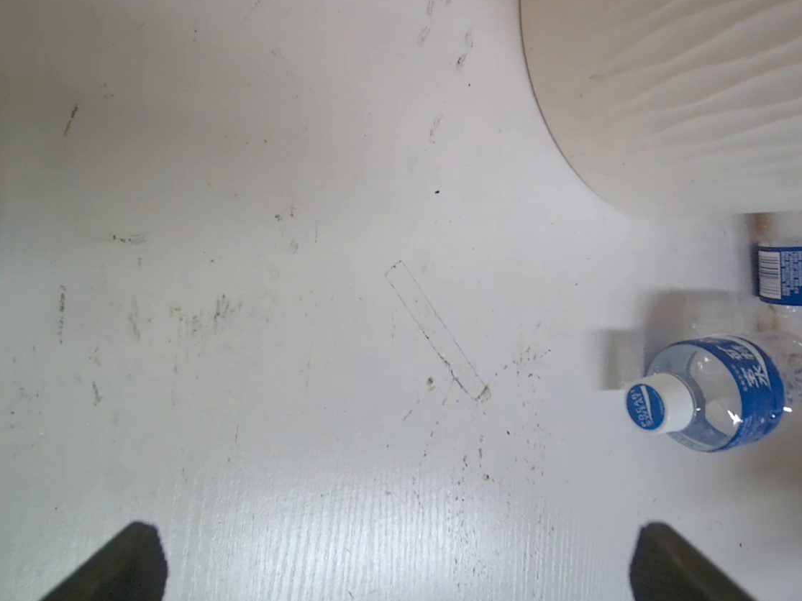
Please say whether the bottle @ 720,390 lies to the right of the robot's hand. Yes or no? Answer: yes
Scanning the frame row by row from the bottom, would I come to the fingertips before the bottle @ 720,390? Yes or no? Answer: yes
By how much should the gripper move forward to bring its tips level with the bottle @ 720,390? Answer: 15.8 cm
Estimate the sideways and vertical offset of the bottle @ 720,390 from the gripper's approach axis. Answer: right by 18.5 cm; down by 9.3 cm
